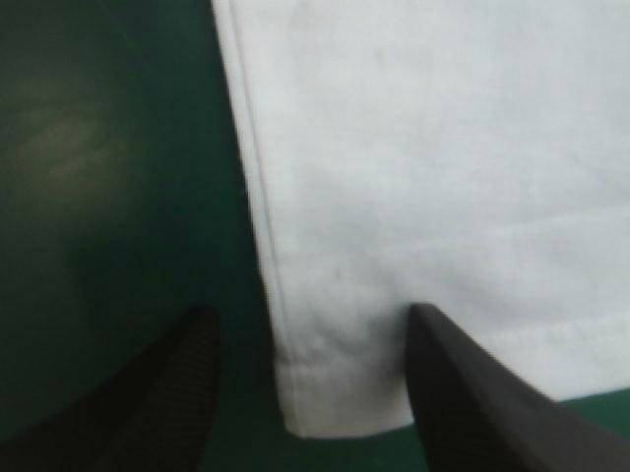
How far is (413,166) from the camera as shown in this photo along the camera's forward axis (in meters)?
0.112

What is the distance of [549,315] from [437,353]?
0.050m

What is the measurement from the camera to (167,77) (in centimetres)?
10.1

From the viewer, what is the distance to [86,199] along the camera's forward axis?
0.108 m

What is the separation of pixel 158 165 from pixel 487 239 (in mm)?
79

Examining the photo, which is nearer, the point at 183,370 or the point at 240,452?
the point at 183,370

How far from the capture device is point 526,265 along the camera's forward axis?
0.122 m

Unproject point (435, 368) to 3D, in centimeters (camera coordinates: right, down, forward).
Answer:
(2.5, 3.1, 9.7)

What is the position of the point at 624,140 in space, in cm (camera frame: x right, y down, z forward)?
(7.2, -1.7, 11.4)

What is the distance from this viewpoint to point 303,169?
0.110m

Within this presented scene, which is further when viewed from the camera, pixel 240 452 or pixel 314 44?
pixel 240 452

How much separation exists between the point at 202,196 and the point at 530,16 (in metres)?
0.080

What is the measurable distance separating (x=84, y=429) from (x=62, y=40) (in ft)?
0.238

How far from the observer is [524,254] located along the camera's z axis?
0.397 ft

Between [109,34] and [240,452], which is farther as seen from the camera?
[240,452]

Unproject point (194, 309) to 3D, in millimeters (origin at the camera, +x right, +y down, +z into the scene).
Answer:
(-27, 22, 112)

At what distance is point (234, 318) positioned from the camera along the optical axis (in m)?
0.121

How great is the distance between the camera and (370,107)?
0.352ft

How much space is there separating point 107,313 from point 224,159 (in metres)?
0.047

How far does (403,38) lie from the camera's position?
103mm

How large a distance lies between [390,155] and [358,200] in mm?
12
